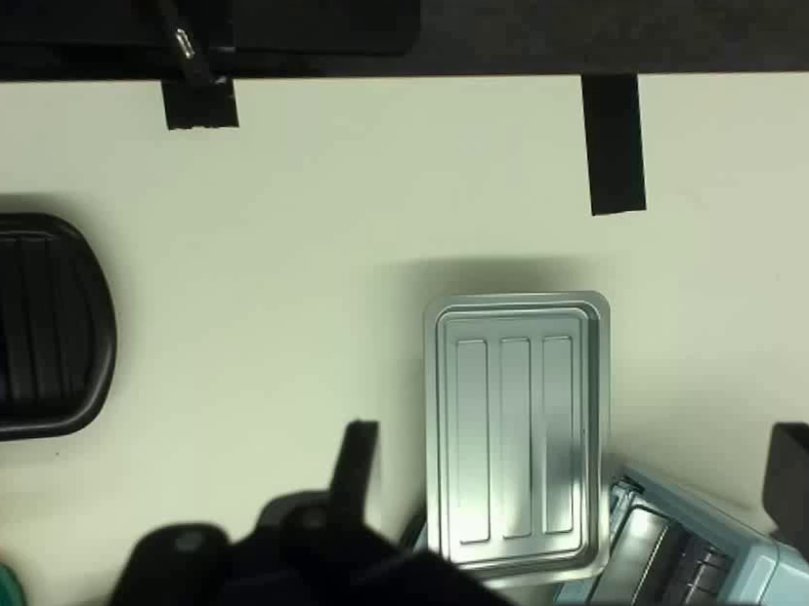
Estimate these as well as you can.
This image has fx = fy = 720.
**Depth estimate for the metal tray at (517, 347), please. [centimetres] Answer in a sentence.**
The z-distance from the camera to the metal tray at (517, 347) is 54.7 centimetres.

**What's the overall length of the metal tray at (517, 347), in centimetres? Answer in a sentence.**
The length of the metal tray at (517, 347) is about 22.3 centimetres.

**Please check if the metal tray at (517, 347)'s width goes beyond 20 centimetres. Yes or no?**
no

